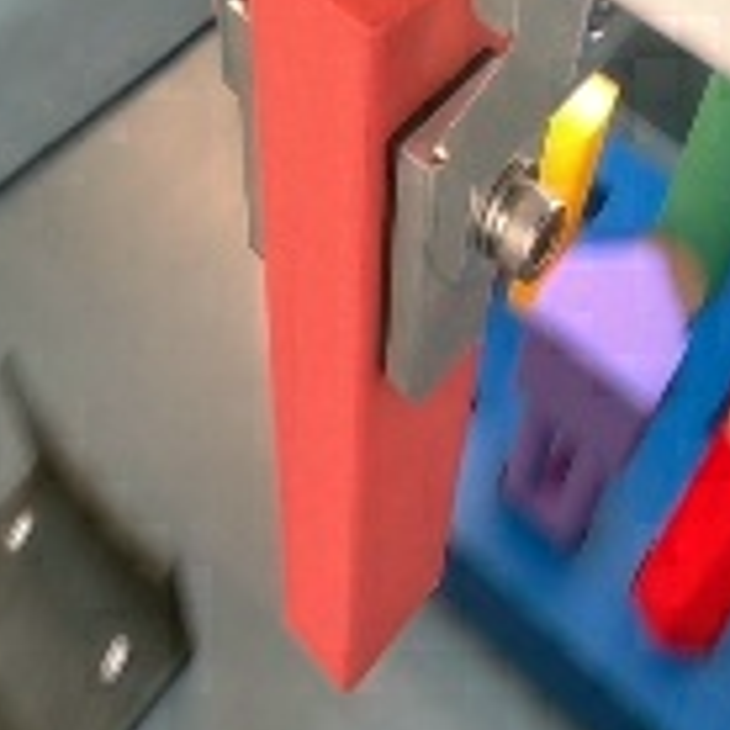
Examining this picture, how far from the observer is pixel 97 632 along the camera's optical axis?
0.393 m

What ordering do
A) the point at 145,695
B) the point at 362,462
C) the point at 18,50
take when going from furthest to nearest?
the point at 18,50 > the point at 145,695 > the point at 362,462

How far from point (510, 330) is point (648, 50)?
230mm

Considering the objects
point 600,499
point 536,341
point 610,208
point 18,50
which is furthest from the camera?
point 18,50

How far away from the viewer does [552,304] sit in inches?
12.34

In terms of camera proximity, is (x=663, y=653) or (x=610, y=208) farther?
(x=610, y=208)

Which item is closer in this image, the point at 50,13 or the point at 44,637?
the point at 44,637

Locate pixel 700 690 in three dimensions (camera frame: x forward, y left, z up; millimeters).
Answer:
(355, -144, -105)

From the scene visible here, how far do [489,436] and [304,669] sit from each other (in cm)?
12.5

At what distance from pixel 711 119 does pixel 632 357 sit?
0.147m

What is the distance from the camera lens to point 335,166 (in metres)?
0.122

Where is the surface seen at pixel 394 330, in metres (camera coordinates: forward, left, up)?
(0.137, -0.005, 0.004)

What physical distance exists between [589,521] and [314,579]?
209 mm

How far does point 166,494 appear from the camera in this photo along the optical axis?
1.436ft

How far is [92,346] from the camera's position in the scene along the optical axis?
47.8cm

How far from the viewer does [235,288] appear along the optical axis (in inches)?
19.87

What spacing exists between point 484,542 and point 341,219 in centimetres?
27.3

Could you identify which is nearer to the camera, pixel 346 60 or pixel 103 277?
pixel 346 60

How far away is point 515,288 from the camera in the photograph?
17.43 inches

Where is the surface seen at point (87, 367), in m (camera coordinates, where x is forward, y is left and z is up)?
(0.472, 0.161, -0.001)

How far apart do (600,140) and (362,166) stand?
283mm

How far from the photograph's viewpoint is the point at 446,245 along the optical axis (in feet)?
0.401

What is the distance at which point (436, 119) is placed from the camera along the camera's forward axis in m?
0.118
